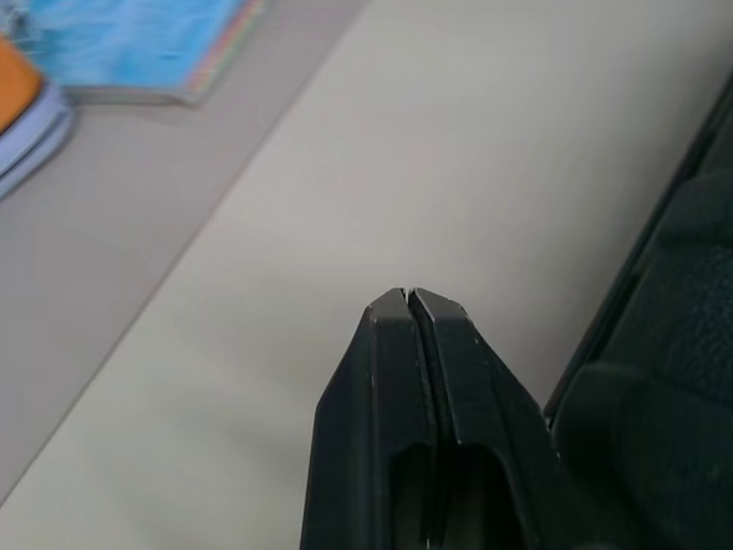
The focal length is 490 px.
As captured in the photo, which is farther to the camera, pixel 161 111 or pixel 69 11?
pixel 69 11

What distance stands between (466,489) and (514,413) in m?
0.01

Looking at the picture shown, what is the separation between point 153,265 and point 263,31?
6.26 inches

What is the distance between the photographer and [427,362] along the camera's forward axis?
0.230 feet

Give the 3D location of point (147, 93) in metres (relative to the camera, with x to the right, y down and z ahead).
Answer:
(-0.126, -0.105, 0.283)

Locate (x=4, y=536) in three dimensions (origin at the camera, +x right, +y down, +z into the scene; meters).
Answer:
(-0.126, 0.091, 0.168)

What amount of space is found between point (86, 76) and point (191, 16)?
74mm

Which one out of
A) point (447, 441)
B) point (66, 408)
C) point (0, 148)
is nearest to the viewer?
point (447, 441)

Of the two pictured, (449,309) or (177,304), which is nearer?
(449,309)

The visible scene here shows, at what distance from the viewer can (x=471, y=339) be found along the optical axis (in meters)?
0.07

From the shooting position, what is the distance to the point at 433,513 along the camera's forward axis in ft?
0.21

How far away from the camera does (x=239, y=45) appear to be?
285mm

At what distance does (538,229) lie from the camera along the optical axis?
0.524 feet

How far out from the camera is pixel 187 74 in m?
0.28

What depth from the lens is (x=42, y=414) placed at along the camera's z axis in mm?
191

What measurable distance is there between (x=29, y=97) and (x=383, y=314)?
11.22 inches

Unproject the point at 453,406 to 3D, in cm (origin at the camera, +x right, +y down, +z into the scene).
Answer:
(1.1, 1.7, 6.2)

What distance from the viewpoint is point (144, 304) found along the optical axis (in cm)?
20.5

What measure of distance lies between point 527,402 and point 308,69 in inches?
9.38

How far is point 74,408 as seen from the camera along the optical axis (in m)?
0.19

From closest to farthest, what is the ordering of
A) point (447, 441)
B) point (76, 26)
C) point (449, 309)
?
point (447, 441), point (449, 309), point (76, 26)

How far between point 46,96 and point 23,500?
212mm

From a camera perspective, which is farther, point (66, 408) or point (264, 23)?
point (264, 23)
